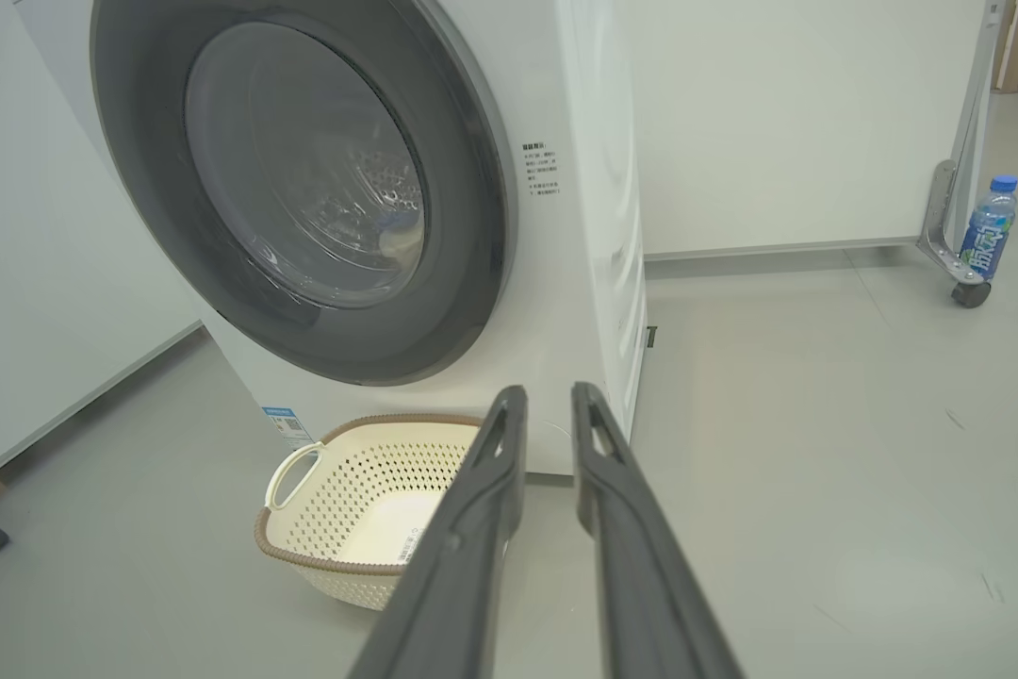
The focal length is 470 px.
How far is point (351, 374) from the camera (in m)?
0.596
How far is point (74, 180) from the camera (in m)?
1.023
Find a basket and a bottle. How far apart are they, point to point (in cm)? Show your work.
Basket: at (341, 529), depth ~ 64.9 cm
Bottle: at (991, 223), depth ~ 85.5 cm
Difference in the image plane ~ 123.0 cm
Depth difference = 85.5 - 64.9 = 20.6 cm
Straight-line distance = sqrt(difference in the image plane**2 + depth difference**2) = sqrt(123.0**2 + 20.6**2) = 124.7 cm
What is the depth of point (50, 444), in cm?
105.6
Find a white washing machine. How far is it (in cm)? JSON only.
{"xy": [367, 149], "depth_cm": 52.4}
